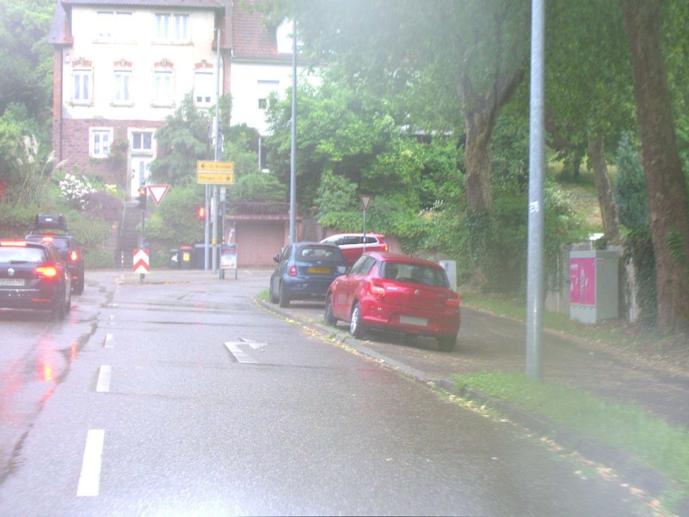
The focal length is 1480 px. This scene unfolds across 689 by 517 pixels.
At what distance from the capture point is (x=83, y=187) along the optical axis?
7108 centimetres

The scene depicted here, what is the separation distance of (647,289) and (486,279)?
9236 mm

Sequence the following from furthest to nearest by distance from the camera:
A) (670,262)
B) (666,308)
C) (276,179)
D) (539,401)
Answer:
(276,179), (666,308), (670,262), (539,401)

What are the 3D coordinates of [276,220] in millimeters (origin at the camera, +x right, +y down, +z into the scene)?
(-3211, -1785, 69985)

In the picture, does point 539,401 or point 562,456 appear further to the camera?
point 539,401

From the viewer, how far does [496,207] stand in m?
39.9

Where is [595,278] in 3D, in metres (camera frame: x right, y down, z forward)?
(5.54, 0.45, 32.61)

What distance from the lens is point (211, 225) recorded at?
231 ft

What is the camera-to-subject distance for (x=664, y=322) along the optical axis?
29772mm

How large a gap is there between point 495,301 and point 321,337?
14.4 meters

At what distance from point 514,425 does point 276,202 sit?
5963 cm

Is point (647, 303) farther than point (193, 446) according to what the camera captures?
Yes

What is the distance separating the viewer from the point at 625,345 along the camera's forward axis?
1034 inches

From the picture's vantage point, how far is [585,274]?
3330 cm

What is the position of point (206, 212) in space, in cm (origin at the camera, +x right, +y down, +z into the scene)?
(-662, -218, 7076)

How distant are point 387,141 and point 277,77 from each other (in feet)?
31.1

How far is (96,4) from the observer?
7714cm

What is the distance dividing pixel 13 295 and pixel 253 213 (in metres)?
46.9

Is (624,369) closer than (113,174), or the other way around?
(624,369)

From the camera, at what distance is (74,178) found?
7709 centimetres

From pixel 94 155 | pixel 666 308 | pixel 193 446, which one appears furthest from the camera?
pixel 94 155

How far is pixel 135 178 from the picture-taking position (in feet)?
254

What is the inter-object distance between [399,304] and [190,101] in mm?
55537
